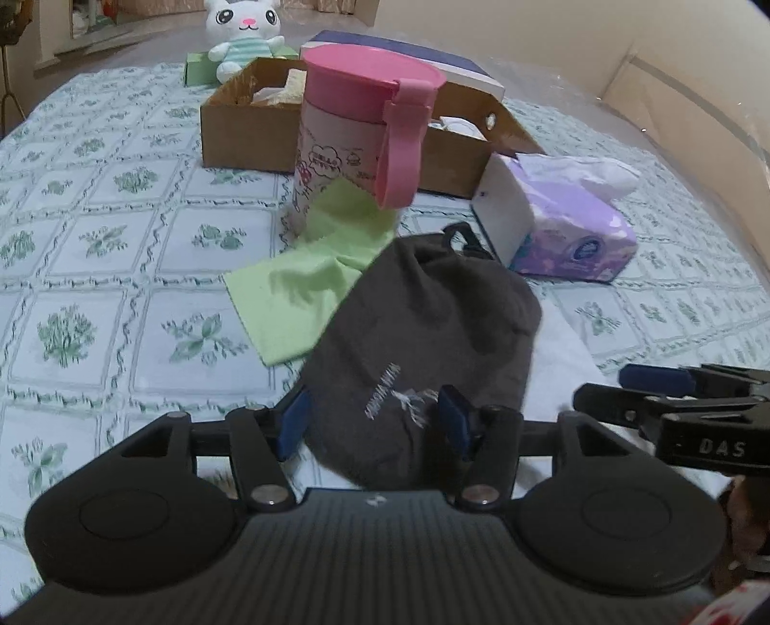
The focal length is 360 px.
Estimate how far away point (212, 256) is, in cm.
22.9
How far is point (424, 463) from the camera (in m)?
0.147
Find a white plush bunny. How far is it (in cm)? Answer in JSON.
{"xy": [241, 31], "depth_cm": 38.6}
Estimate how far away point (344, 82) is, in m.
0.166
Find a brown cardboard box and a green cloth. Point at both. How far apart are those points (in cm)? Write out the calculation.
Brown cardboard box: at (241, 135), depth ≈ 27.2 cm
Green cloth: at (284, 298), depth ≈ 21.9 cm
Offset in the image plane ≈ 15.5 cm
Depth offset = 27.2 − 21.9 = 5.3 cm
Total distance = √(offset in the image plane² + depth offset²) = √(15.5² + 5.3²) = 16.4 cm
